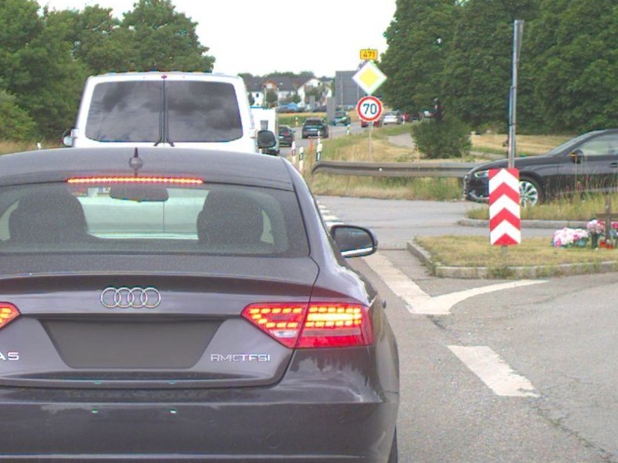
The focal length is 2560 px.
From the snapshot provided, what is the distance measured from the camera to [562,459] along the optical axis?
11.6 meters

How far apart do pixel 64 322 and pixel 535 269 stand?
675 inches

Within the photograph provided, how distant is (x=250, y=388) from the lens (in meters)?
7.86

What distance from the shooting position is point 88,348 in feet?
25.7

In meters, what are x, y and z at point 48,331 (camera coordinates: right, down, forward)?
(-0.80, 0.31, 7.88)

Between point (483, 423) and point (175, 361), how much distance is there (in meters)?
5.19

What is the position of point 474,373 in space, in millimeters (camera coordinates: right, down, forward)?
(991, 843, 15447)

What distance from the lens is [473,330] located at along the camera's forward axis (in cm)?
1835

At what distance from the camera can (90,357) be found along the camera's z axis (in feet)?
25.7

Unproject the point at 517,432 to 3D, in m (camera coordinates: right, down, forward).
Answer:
(1.02, 0.98, 12.65)

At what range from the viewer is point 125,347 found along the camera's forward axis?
25.7 ft

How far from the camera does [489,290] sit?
22.4 metres

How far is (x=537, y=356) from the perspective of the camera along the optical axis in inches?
652

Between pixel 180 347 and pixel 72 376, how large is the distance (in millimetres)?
339

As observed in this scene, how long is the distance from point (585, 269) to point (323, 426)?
17.3 metres

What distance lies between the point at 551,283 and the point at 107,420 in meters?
16.1

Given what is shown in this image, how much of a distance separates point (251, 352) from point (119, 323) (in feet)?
1.38

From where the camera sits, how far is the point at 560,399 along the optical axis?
46.7 feet
